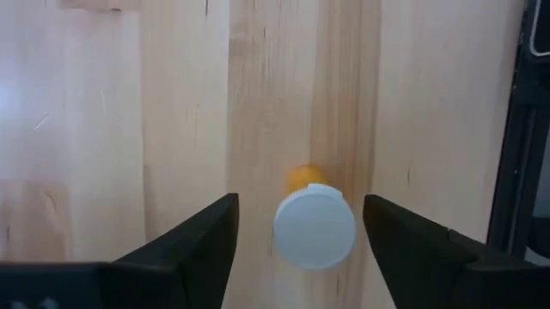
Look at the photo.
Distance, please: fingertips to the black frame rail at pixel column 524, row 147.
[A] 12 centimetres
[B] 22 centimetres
A
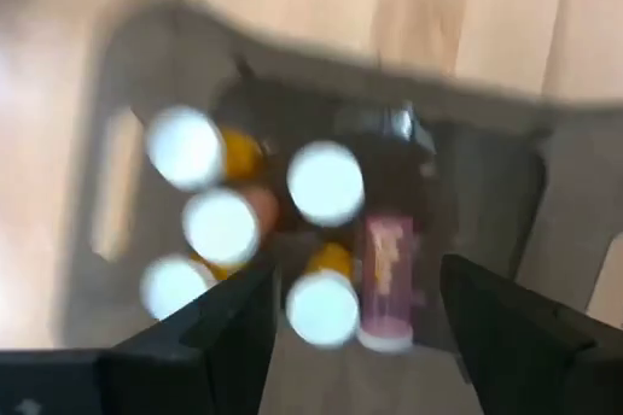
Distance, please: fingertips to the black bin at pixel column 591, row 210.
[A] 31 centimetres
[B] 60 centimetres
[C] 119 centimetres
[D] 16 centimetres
D
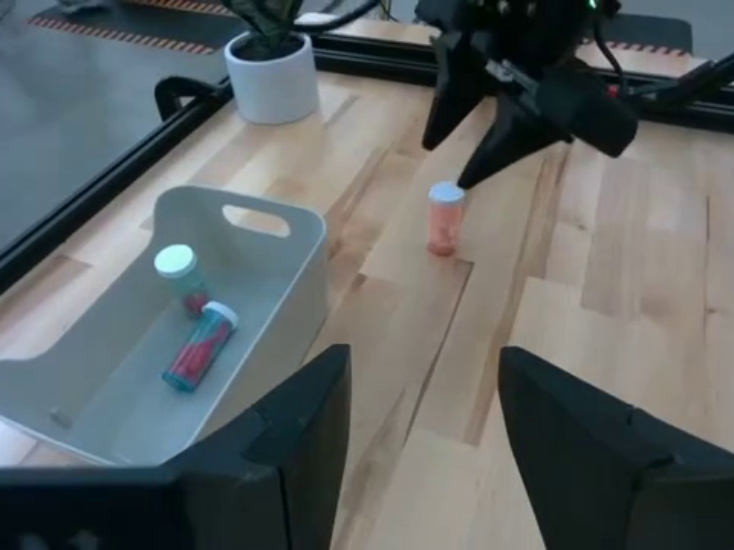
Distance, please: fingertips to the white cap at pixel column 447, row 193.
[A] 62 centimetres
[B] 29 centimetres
B
